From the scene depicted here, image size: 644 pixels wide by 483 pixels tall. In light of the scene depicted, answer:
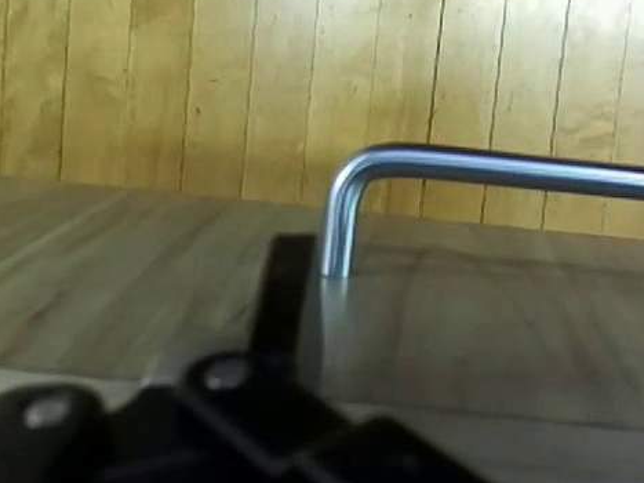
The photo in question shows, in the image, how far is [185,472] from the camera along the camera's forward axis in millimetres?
110

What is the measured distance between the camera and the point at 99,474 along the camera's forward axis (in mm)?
110

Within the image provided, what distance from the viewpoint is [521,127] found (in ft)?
3.075

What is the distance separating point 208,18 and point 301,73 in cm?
10.0

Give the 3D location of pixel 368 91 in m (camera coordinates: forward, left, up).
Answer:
(0.942, -0.045, 0.142)

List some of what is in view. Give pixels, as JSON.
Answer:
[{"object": "silver drawer handle", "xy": [563, 171]}]

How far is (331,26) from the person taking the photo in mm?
933

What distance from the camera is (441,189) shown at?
950 millimetres

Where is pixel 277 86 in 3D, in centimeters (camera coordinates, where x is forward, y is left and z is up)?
(94.8, 4.1, 14.7)

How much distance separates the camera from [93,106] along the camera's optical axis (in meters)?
0.965

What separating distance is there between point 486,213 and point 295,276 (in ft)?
2.693

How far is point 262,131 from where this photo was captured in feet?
3.142

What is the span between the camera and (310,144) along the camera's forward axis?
0.957 meters
